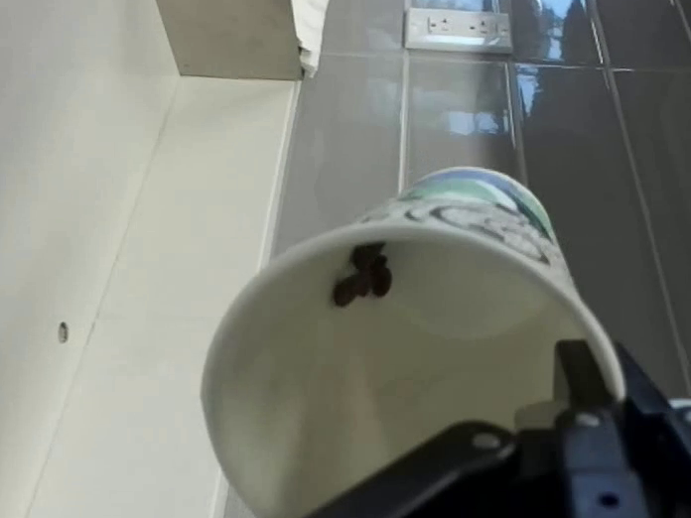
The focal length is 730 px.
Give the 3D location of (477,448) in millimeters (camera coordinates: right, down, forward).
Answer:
(21, 30, 113)

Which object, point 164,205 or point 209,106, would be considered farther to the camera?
point 209,106

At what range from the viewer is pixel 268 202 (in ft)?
2.022

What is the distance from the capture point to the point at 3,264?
0.417m

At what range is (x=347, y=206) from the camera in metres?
0.614

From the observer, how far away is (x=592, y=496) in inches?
3.62

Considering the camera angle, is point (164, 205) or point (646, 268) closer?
point (646, 268)

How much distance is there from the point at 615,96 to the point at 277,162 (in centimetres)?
33.2

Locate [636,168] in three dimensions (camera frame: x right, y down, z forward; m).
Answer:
(0.262, -0.083, 0.630)

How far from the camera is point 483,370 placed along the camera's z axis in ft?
0.704

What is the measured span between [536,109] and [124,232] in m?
0.379

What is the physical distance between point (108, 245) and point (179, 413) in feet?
0.470

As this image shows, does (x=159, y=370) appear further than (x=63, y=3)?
Yes

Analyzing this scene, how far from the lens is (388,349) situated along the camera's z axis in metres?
0.217

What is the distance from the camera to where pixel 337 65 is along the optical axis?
72.9 centimetres

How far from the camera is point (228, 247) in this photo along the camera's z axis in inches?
23.11

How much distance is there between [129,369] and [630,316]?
0.362 metres
